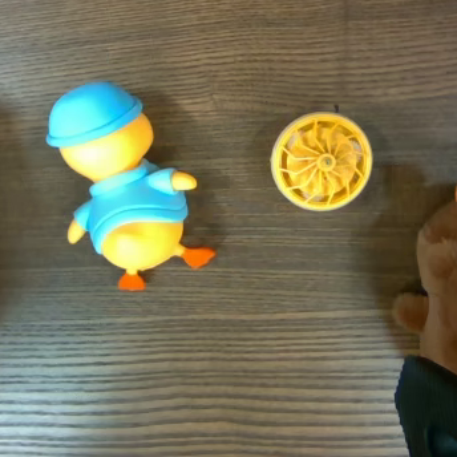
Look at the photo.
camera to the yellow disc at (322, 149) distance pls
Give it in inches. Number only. 9
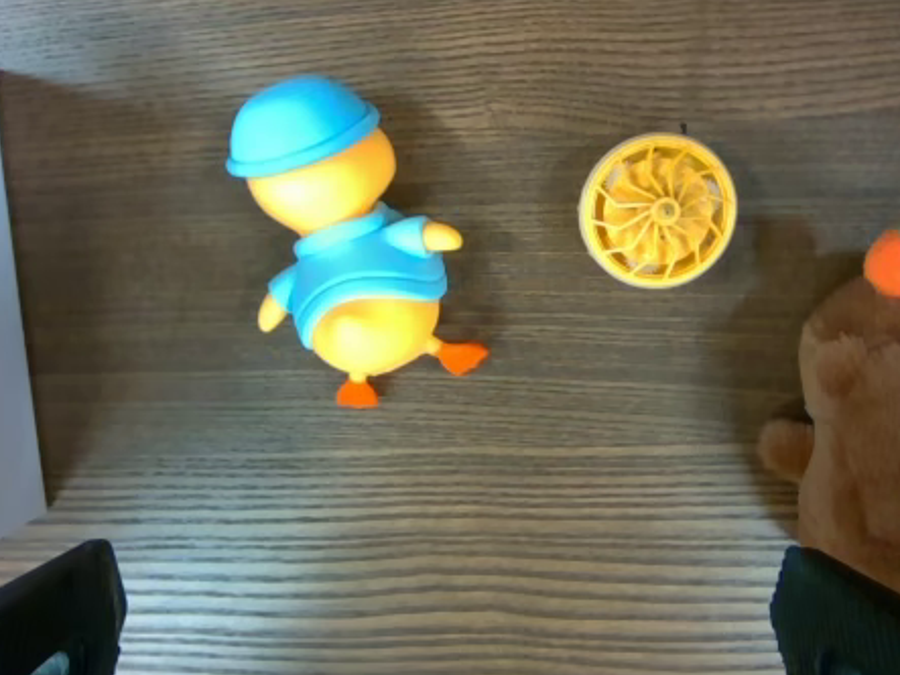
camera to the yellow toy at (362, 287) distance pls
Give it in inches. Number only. 8
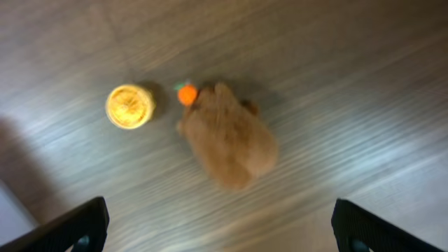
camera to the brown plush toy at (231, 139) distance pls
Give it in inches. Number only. 8
